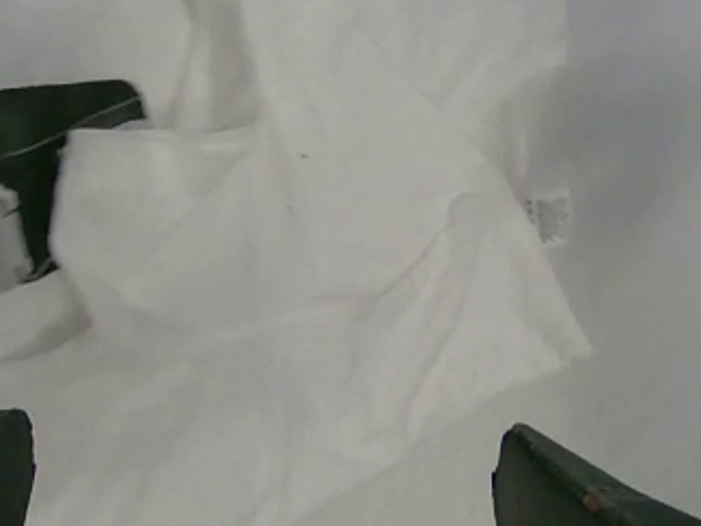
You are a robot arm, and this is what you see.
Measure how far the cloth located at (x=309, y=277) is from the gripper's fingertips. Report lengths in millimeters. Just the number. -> 216
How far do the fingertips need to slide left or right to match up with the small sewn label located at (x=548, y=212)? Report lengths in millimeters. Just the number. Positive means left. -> -129
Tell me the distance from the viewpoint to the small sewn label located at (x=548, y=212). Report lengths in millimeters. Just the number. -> 416
